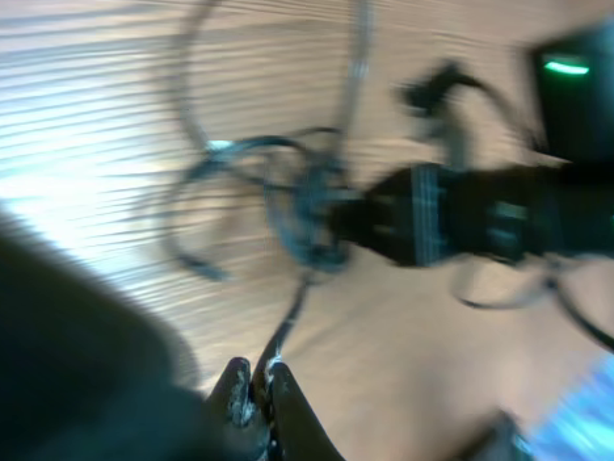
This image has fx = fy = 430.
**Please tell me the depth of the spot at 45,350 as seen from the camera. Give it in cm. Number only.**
25.0

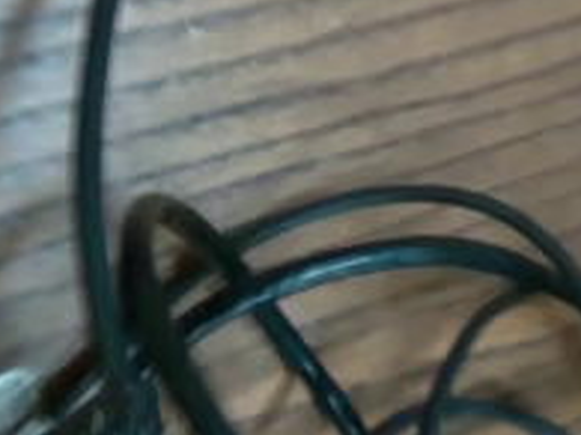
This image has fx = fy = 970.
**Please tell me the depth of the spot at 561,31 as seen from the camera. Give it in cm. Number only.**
22.4

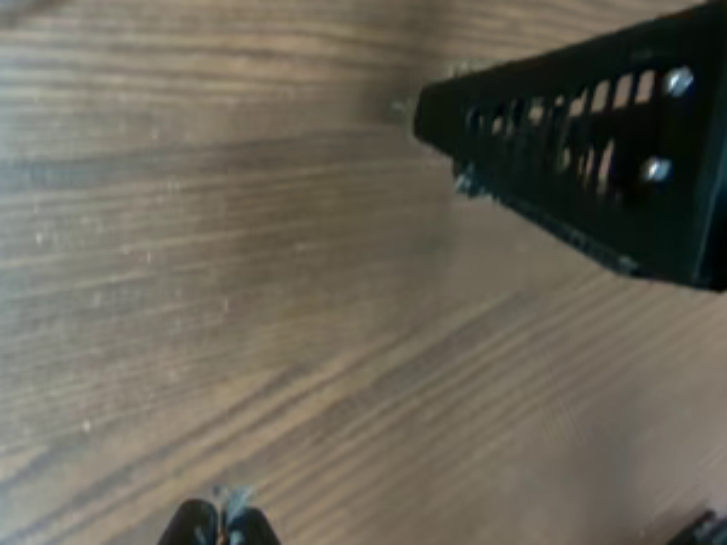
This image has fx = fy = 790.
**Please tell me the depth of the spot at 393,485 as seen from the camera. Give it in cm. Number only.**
36.7

